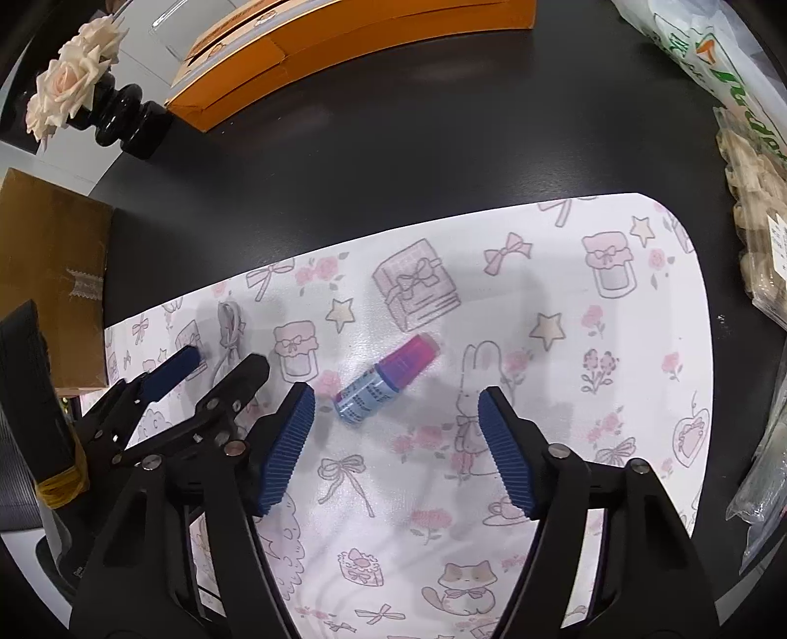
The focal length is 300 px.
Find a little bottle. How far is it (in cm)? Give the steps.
Position in the image: (386, 383)
Endpoints: (339, 415), (434, 344)
Apparent size = sqrt((434 - 339)^2 + (415 - 344)^2) = 119 px
True size: about 5.9 cm
Depth = focal length * true size / apparent size = 300 * 5.9 / 119 = 14.9 cm
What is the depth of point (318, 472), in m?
0.163
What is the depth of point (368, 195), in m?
0.173
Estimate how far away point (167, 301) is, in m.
0.215
